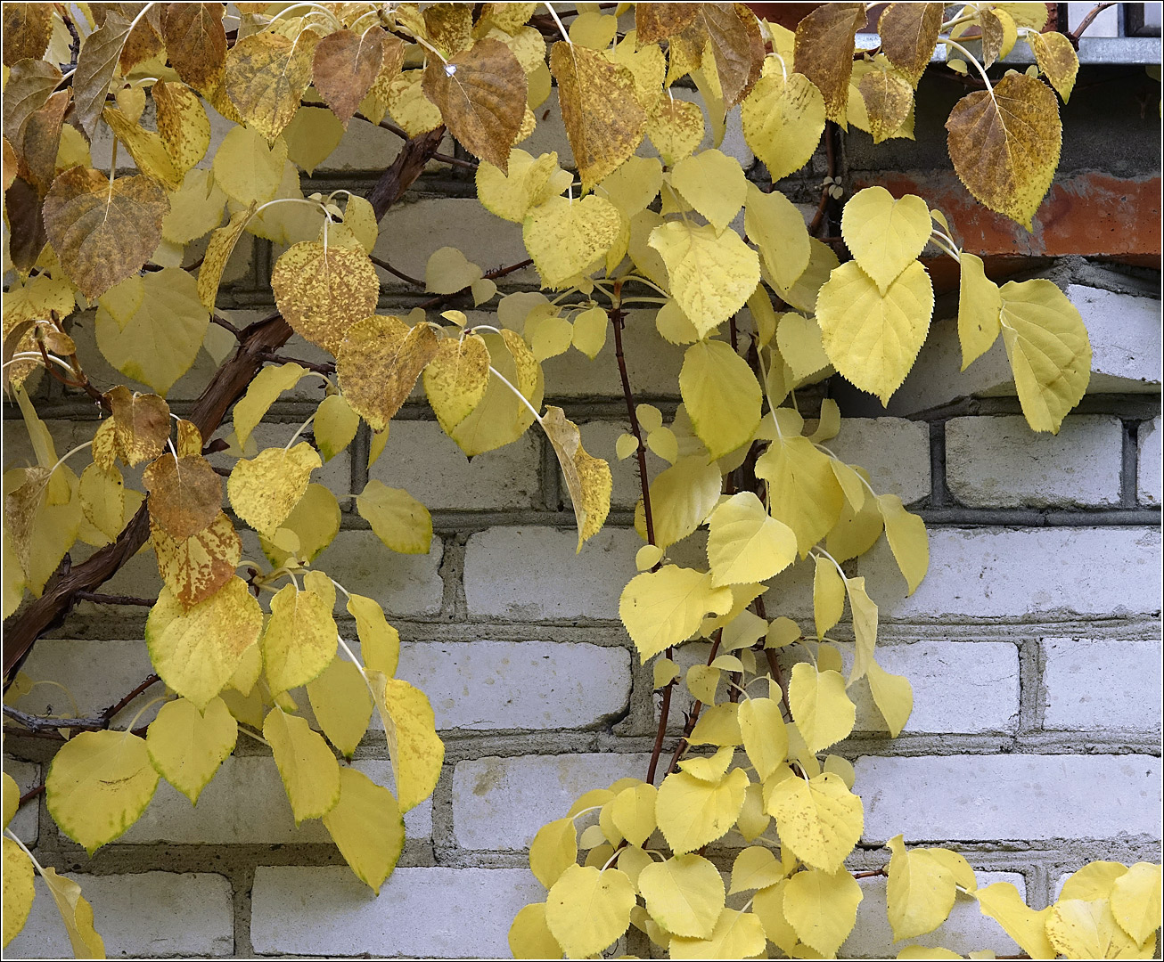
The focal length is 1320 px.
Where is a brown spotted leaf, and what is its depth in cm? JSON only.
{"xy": [1007, 144], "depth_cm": 87.1}
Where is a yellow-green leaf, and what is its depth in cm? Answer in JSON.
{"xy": [99, 786], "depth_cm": 90.3}
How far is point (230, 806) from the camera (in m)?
1.01
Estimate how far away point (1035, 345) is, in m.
0.92
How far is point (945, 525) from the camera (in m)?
1.05
